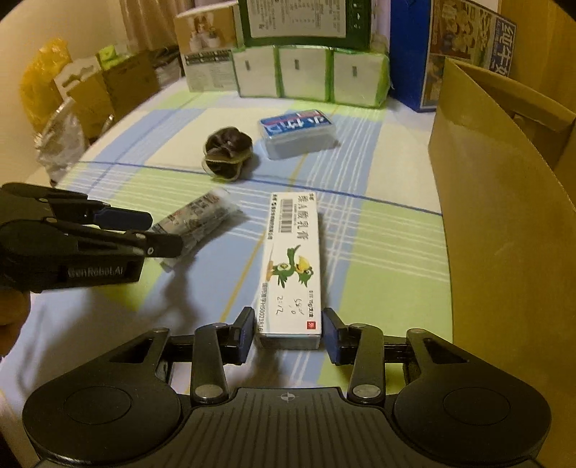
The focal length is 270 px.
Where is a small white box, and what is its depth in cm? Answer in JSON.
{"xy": [288, 306], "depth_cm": 14.0}
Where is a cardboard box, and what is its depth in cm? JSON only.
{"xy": [503, 143], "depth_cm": 10.7}
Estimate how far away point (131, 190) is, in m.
0.294
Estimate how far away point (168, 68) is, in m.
1.136
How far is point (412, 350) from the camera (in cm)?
7.6
